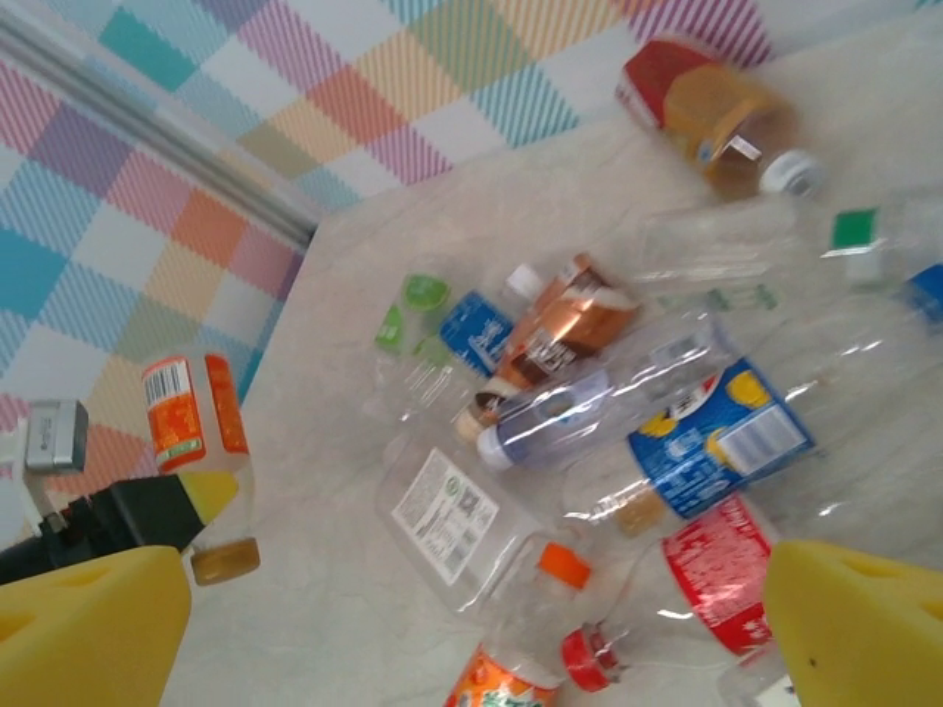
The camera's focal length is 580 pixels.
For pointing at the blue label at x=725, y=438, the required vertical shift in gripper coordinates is down.
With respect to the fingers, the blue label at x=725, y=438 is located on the right.
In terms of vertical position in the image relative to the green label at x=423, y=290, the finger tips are further down.
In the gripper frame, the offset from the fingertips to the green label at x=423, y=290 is 0.040 metres to the left, 0.105 metres down and 0.423 metres forward.
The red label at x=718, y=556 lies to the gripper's right.
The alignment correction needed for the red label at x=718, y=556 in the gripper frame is 0.113 metres to the right and 0.125 metres down.
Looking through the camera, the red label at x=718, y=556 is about 0.262 metres away.
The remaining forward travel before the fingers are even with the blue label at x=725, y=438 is 0.173 metres.
